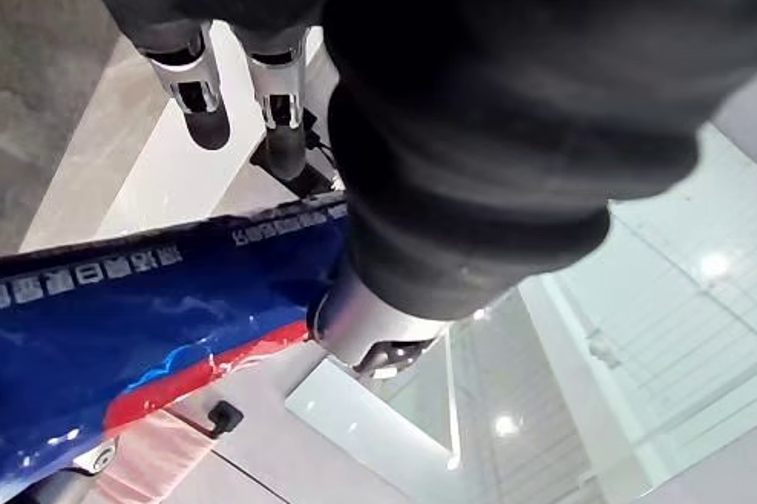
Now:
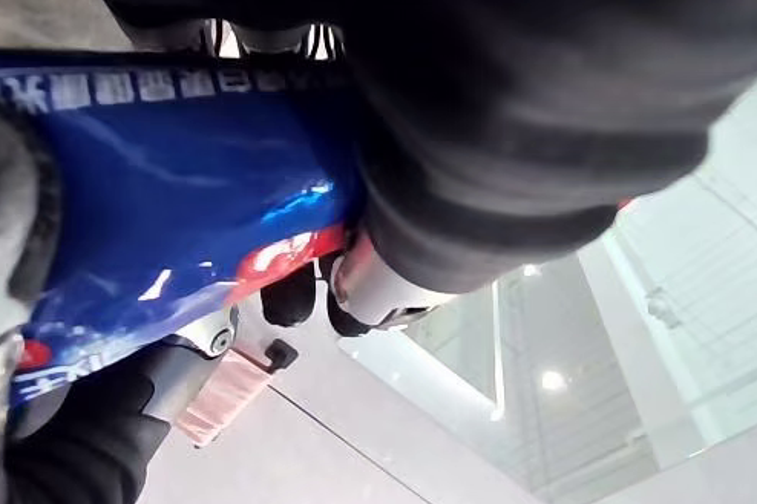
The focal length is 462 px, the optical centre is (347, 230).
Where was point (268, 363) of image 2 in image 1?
[212, 427]
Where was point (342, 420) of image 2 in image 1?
[289, 483]
